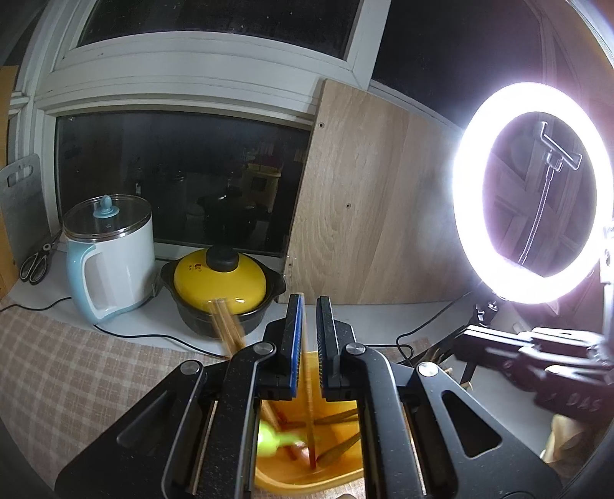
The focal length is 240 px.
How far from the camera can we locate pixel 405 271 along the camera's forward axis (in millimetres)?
501

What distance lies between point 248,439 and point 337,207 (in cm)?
38.2

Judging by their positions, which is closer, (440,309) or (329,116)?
(329,116)

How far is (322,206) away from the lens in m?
0.394

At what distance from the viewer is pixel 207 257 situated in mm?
317

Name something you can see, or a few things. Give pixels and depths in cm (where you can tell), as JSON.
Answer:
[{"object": "leaning wooden board", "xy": [365, 211], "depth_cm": 41.8}, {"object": "ring light", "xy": [530, 192]}, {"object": "green spoon", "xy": [269, 438]}, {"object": "checked cloth", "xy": [77, 376]}, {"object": "yellow container", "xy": [307, 478]}]

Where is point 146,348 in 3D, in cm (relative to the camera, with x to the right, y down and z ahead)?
(-23.5, 15.3, 25.8)

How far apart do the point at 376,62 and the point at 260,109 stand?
26.4 cm

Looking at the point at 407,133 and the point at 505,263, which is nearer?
the point at 505,263

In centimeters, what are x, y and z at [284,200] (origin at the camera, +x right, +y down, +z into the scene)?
(-5.0, -8.9, 49.1)

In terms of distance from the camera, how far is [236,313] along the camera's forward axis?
0.295 metres

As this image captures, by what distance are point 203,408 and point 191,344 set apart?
0.300m

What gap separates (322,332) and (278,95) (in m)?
0.371

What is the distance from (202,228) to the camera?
0.478m

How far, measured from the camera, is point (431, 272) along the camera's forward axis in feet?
1.735

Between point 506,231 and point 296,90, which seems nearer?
point 296,90

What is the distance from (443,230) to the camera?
0.488 m

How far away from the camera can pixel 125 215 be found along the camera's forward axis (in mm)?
284
